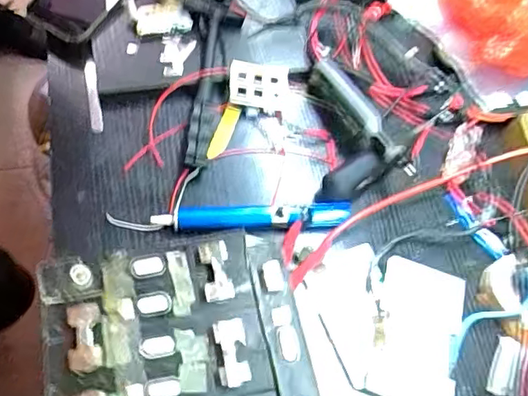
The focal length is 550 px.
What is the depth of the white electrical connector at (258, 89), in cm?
58.6
